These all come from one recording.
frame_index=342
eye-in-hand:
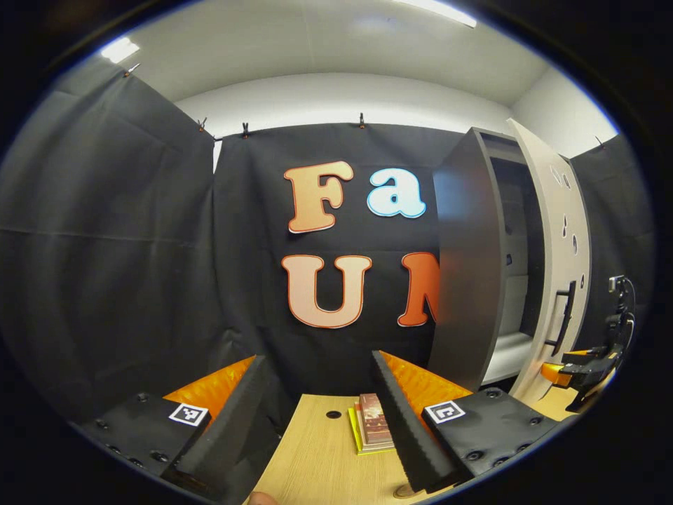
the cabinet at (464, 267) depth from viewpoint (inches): 19.9
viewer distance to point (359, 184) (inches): 33.8
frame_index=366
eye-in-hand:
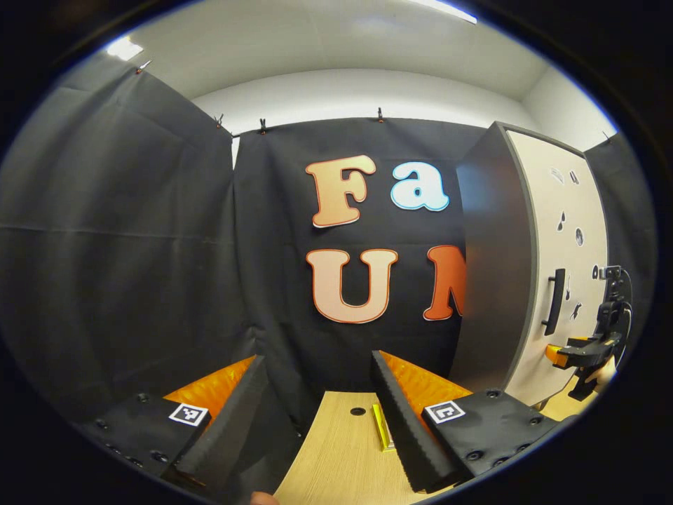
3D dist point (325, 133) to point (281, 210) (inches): 18.0
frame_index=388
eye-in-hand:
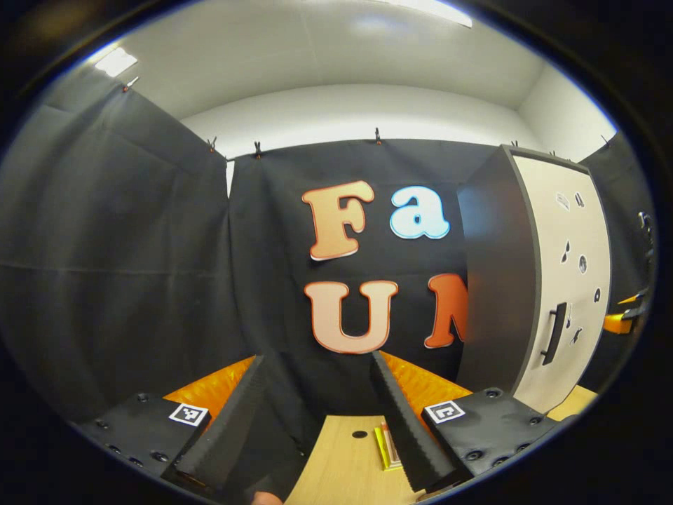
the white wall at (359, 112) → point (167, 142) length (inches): 44.5
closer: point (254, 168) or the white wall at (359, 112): point (254, 168)
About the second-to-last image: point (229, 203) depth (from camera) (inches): 33.0
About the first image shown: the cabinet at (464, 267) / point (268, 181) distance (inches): 32.4
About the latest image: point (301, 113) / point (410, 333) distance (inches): 59.7
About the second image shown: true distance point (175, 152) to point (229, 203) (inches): 14.3
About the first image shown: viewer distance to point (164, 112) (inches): 17.9
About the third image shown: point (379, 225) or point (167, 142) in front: point (167, 142)
